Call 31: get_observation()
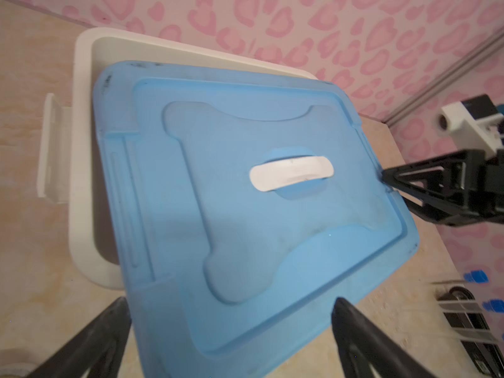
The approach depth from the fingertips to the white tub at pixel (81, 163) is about 9cm.
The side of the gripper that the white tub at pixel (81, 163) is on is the left.
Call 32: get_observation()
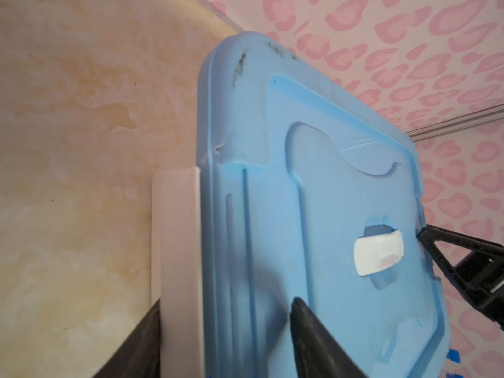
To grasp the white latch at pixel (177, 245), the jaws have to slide left.
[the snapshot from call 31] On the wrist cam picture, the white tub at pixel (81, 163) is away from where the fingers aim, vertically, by 3cm up.
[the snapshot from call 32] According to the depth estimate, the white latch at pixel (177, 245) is 8cm from the camera.
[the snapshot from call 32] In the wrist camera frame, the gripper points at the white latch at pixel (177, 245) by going up.
